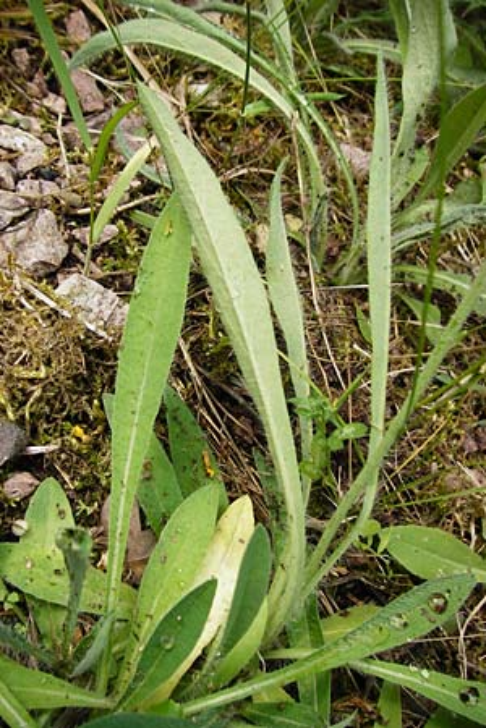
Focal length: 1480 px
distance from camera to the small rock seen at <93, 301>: 489 mm
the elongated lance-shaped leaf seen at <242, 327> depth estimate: 430 mm
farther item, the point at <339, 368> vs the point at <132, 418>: the point at <339, 368>
